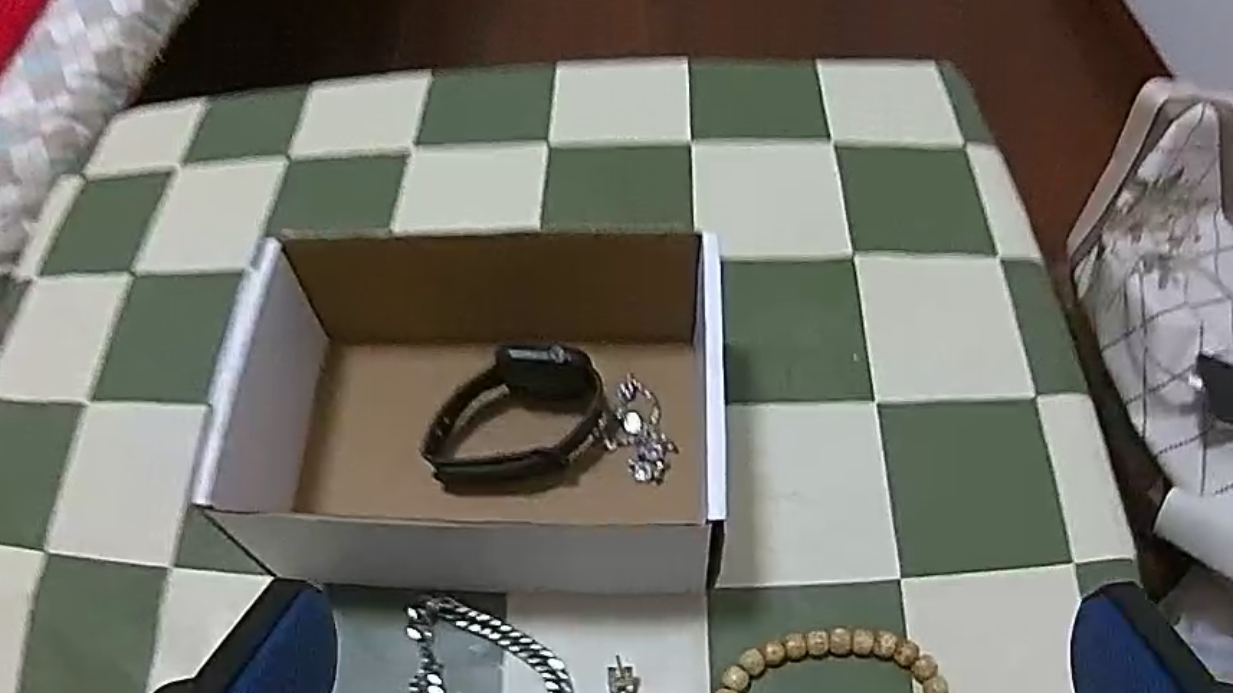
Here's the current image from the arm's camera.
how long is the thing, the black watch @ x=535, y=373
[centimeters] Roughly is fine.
8 centimetres.

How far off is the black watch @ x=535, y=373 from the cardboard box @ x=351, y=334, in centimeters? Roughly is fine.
10 centimetres.

